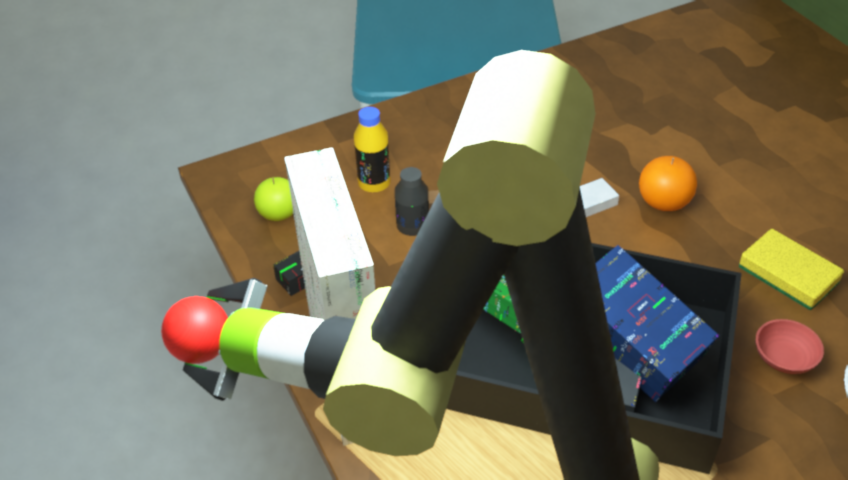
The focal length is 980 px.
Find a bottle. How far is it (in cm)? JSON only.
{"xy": [371, 151], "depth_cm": 143.2}
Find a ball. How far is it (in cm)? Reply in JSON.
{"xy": [193, 329], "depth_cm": 89.4}
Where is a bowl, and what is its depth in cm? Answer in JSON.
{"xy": [789, 346], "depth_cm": 125.9}
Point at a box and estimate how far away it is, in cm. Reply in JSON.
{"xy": [650, 324], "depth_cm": 116.7}
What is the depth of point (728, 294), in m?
1.278
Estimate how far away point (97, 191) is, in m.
2.449
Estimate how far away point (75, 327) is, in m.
2.137
